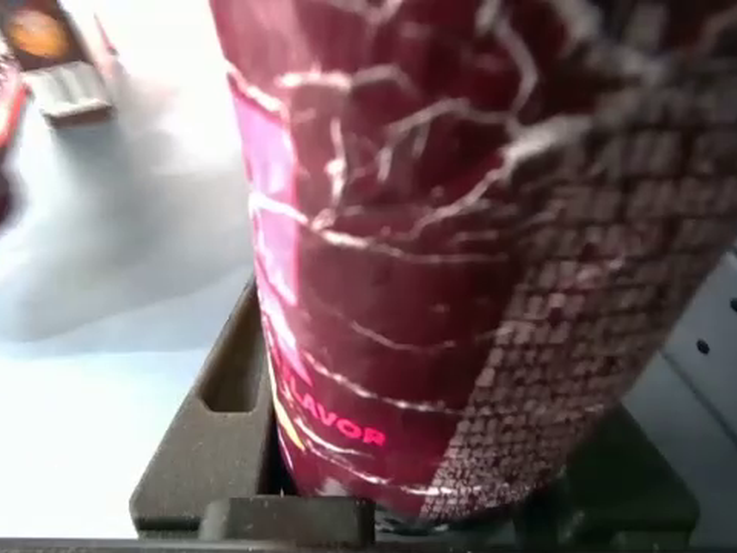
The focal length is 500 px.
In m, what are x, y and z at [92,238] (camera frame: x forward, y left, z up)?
(0.269, 0.151, 0.021)

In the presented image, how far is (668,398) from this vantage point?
0.661 feet

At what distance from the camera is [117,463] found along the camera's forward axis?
19.0 cm

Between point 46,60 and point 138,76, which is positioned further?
point 138,76

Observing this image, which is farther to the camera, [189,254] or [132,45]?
[132,45]

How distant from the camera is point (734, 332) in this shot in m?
0.176

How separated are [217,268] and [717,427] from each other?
0.225m

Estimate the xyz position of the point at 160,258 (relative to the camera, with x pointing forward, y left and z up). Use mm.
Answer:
(260, 109, 9)

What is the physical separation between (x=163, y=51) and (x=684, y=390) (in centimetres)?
43.2

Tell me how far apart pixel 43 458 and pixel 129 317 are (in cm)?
7.0

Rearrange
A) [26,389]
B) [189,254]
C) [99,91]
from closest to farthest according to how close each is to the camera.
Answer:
[26,389] → [189,254] → [99,91]

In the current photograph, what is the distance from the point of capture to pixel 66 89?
32.0 cm

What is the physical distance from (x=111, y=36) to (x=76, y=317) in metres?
0.298

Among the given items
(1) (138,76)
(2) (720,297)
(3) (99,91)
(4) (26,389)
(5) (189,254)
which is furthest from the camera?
(1) (138,76)

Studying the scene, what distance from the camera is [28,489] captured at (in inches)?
7.20

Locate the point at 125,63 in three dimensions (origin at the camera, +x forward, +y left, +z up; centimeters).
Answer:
(39.9, 19.8, 17.4)

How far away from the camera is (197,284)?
248mm

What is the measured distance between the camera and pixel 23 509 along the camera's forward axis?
0.178 m

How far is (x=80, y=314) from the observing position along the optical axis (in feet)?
0.776

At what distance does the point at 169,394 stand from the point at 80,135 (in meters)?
0.222

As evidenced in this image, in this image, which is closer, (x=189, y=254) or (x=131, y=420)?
(x=131, y=420)

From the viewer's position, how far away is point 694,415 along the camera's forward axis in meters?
0.194

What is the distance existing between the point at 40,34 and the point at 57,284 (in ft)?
0.535
